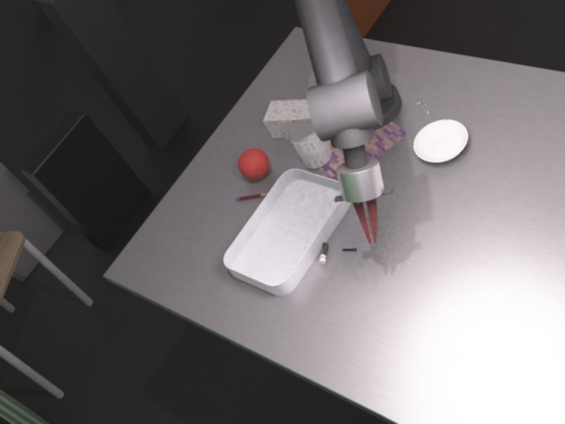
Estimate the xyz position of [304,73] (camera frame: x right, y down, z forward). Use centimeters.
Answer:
(5.9, -38.1, 225.5)

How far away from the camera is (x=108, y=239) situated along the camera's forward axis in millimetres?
3269

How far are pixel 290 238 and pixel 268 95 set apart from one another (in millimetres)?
515

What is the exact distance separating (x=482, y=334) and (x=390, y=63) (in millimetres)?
845

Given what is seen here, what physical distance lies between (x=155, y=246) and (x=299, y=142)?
0.459 meters

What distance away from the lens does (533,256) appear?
1644mm

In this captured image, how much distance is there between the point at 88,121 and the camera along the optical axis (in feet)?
9.982

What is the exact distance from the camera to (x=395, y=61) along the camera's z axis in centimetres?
214.1

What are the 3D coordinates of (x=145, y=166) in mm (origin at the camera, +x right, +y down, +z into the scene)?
(-586, -195, 3517)

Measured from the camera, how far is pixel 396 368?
1.614 meters

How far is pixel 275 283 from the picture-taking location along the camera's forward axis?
1852 mm

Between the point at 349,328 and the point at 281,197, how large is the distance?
42.9 cm

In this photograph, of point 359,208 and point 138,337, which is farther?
point 138,337

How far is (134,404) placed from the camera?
2790mm

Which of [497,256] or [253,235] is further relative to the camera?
[253,235]

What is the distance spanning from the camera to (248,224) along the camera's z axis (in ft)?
6.377

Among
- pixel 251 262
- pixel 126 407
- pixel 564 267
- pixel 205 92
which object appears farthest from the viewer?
pixel 205 92
